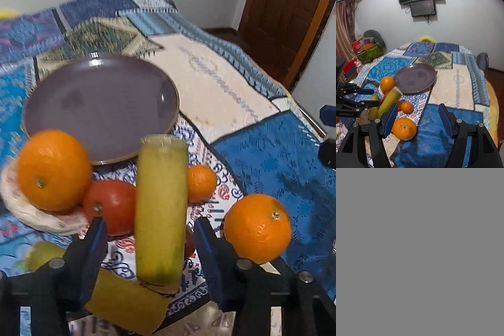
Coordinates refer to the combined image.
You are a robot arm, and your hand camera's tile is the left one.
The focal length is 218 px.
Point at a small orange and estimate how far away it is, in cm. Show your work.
Position in the image: (201, 182)
Edge pixels: (202, 164), (202, 203)
Size in the image = 203 - 164 = 39 px
Real size ~ 3.5 cm
Distance = focal length * real size / size in the image = 218 * 3.5 / 39 = 19.6 cm
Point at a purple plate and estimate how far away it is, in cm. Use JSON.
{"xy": [100, 105], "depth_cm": 26.0}
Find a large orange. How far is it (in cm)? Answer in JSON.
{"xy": [54, 169], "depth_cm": 15.0}
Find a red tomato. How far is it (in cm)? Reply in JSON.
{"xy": [110, 204], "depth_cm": 16.1}
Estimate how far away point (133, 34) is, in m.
0.403
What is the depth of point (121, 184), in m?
0.169
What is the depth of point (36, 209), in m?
0.168
